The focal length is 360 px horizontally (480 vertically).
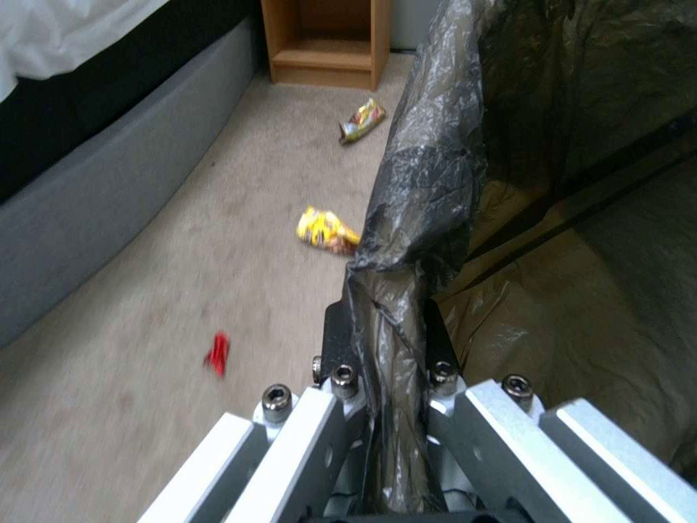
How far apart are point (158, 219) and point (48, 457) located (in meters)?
0.392

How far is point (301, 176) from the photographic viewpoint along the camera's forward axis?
83.3cm

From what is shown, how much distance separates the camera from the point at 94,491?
448 mm

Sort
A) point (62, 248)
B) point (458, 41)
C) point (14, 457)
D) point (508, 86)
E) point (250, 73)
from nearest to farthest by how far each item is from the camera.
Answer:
point (458, 41)
point (508, 86)
point (14, 457)
point (62, 248)
point (250, 73)

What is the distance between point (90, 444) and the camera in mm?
482

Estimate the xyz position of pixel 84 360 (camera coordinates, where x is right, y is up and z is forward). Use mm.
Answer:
(-427, -116, 563)

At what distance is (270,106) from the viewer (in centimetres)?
102.7

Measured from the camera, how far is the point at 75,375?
0.547m

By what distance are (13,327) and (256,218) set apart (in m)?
0.435

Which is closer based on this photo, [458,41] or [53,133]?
[458,41]

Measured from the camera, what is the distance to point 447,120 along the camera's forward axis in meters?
0.116

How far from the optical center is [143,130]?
0.723 meters

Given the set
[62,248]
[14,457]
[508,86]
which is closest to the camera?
[508,86]

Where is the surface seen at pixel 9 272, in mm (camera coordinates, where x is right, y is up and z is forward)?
(-548, -9, 560)

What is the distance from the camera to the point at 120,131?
2.239 ft

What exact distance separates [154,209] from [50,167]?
0.200m

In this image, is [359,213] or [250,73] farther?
[250,73]

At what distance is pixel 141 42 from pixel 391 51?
86.9cm

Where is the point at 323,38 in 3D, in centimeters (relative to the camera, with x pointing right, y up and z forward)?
(-8.3, 58.8, 121.2)

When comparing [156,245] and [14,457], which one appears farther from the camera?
[156,245]

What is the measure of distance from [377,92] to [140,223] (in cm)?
73.3

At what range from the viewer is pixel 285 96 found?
105.5 centimetres

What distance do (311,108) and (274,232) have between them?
0.411m
